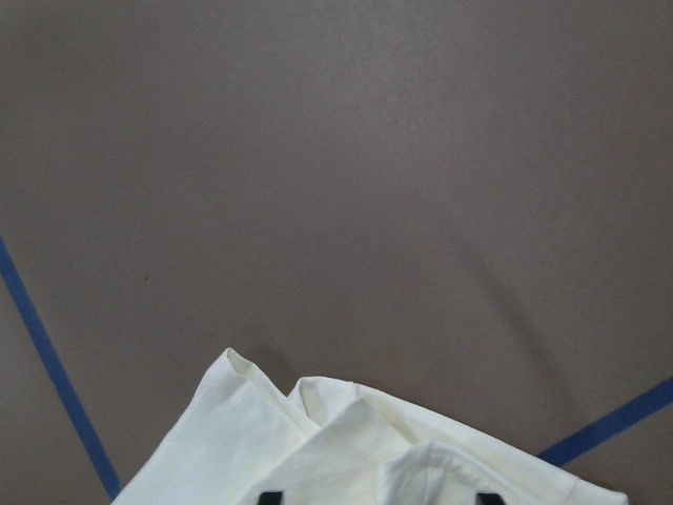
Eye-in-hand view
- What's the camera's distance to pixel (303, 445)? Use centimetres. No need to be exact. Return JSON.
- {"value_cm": 25}
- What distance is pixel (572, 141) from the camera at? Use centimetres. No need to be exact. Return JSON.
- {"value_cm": 25}
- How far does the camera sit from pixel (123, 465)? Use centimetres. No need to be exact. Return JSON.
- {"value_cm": 26}
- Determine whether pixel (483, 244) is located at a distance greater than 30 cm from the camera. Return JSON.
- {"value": false}
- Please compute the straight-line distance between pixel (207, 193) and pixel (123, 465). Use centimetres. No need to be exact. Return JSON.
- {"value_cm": 16}
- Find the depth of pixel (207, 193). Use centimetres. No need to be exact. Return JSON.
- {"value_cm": 27}
